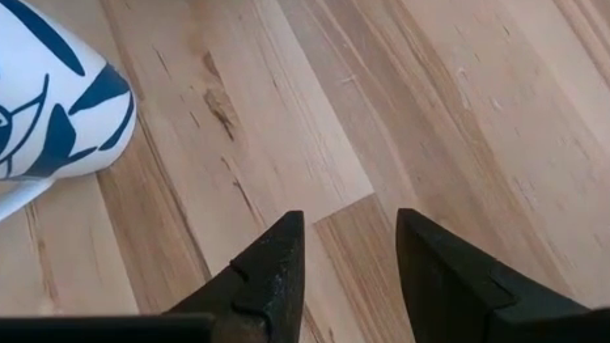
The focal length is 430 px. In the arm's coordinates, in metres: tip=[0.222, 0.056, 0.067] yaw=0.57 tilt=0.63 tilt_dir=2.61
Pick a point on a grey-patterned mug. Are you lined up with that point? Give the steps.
Grey-patterned mug: at (12, 108)
Spot straight below the gripper: (395, 232)
Error right in the image ≈ -0.126 m
Error up in the image ≈ 0.044 m
Image right, in the arm's axes = (cos(yaw), sin(yaw)) = (cos(0.57), sin(0.57)) = (0.842, 0.540)
Image up, in the arm's axes = (-sin(yaw), cos(yaw)) = (-0.540, 0.842)
Move = error right · image right + error up · image up = -0.126 · (0.842, 0.540) + 0.044 · (-0.540, 0.842) = (-0.130, -0.031) m
Goal = tip + move = (0.222, 0.056) + (-0.130, -0.031) = (0.092, 0.025) m
Distance to move = √((-0.130)² + (-0.031)²) = 0.134 m
Lined up (within 0.02 m)? 0.134 ≥ 0.02, so no
